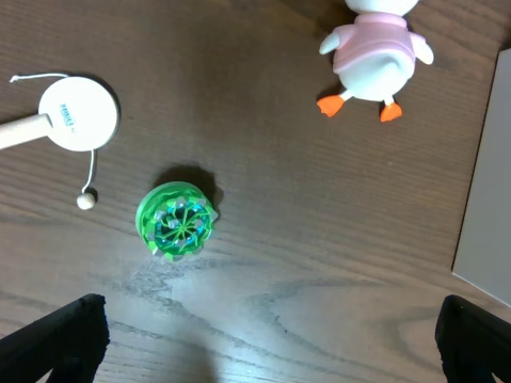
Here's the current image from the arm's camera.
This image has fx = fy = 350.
Input: Suppose a hand passes sideways just in front of the lens, blocking the green toy at pixel (175, 211) earlier than the pink-and-white toy at pixel (377, 47). From which side, right or left, did it enter?
Output: left
Input: Turn the image upside down: which of the green toy at pixel (175, 211) or the pink-and-white toy at pixel (377, 47) would now appear lower?
Output: the pink-and-white toy
Input: Picture a shutter sliding up over the image from the bottom. Which gets covered first: the green toy at pixel (175, 211) or the pink-and-white toy at pixel (377, 47)?
Output: the green toy
